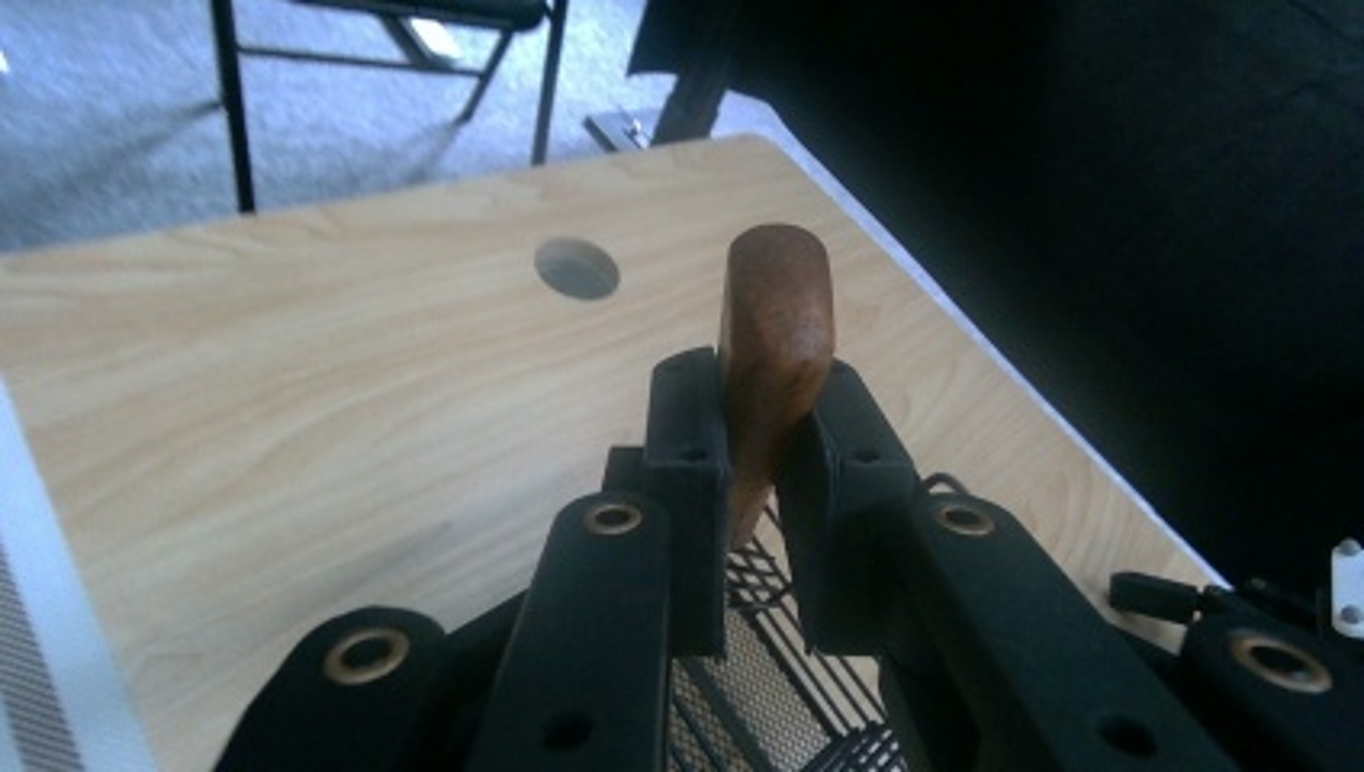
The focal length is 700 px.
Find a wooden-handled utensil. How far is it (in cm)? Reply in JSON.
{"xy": [776, 345], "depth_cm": 8.1}
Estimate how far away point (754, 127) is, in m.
1.690
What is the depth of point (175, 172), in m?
1.079
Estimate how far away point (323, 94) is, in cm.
129.8
